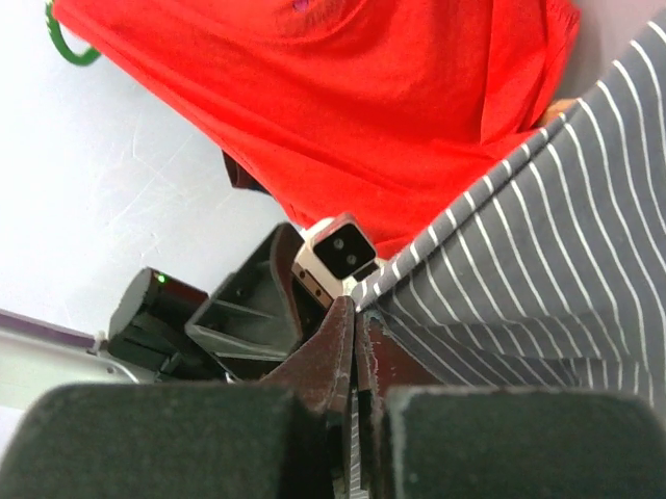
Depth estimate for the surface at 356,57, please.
approx. 426 millimeters
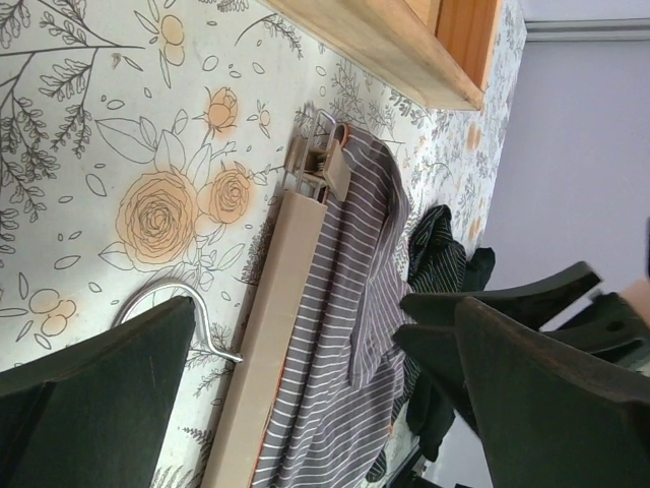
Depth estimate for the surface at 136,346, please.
approx. 106 millimeters
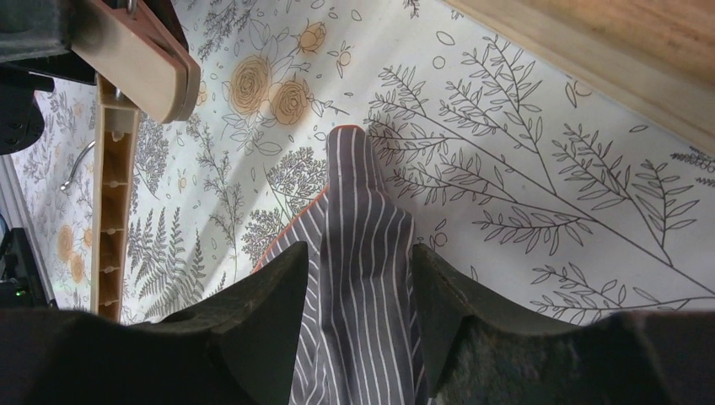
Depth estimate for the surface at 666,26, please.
approx. 85 millimeters
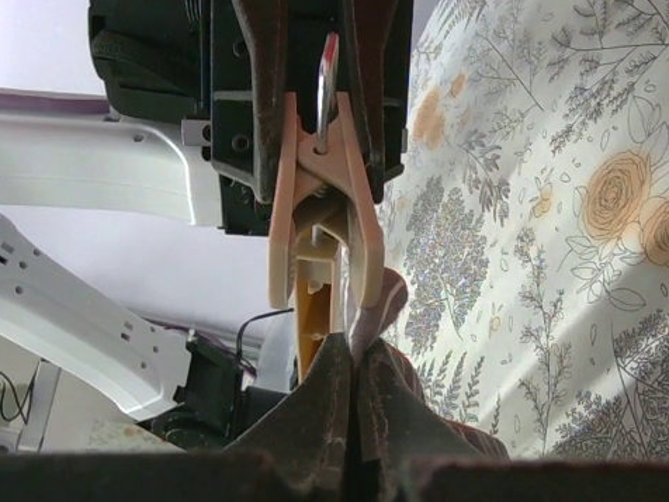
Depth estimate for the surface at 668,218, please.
approx. 221 millimeters
